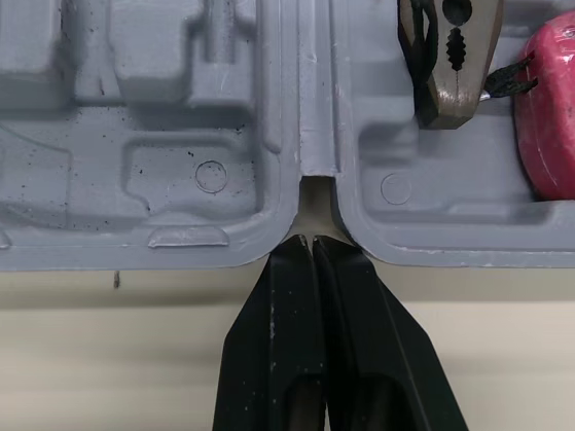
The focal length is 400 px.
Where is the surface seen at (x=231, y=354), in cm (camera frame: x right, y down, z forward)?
(-0.9, 2.2, 6.3)

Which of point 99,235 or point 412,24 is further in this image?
point 412,24

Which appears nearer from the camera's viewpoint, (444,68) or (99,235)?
(99,235)

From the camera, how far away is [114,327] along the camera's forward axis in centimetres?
9.1

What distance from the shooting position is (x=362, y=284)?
77 mm

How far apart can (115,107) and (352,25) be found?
0.195 ft

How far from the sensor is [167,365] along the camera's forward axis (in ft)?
0.30

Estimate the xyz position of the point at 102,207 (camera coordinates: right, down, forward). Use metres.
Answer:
(-0.044, -0.002, 0.095)

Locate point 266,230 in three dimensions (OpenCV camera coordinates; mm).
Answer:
(-4, 3, 76)

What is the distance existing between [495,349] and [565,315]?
0.02 meters

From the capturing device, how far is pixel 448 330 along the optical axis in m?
0.10

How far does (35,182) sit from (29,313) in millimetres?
30

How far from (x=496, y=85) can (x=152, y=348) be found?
107 millimetres

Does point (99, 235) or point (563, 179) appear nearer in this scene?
point (99, 235)

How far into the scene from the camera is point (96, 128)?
0.312 feet

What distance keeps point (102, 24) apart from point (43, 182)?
4.0 centimetres

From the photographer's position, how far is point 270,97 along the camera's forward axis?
0.09 metres

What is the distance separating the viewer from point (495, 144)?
0.354 feet

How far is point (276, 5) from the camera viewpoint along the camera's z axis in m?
0.09

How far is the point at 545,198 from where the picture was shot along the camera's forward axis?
10.5 centimetres

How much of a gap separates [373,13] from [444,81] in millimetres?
23
